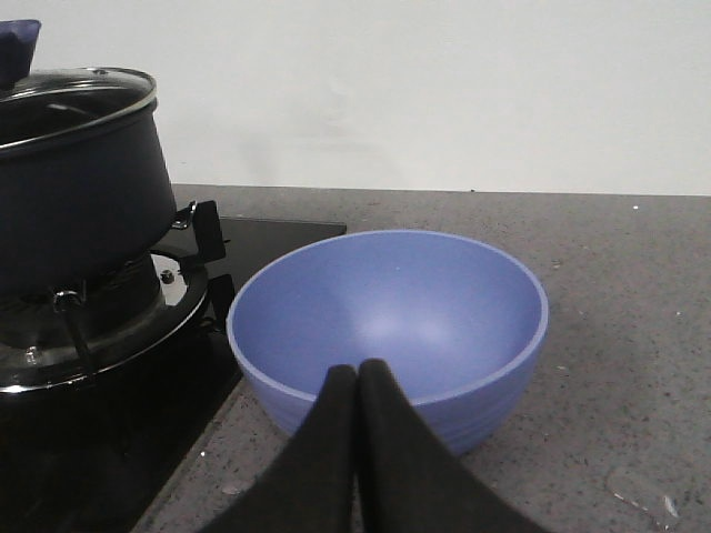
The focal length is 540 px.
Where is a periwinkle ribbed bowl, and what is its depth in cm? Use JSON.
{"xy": [442, 305], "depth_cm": 32.1}
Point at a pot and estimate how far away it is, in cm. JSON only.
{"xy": [87, 200], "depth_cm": 30.2}
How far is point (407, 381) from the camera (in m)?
0.301
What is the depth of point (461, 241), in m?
0.307
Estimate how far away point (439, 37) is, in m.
0.510
